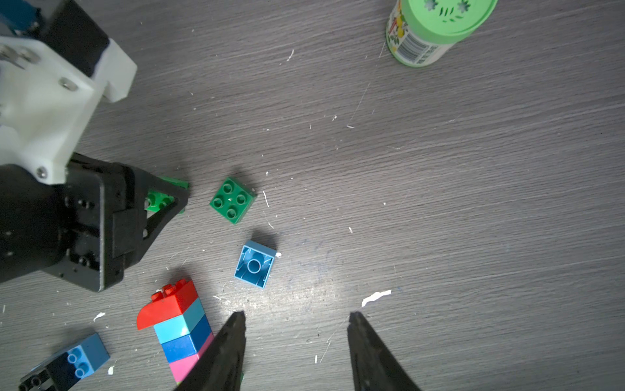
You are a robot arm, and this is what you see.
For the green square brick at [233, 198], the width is 33 mm.
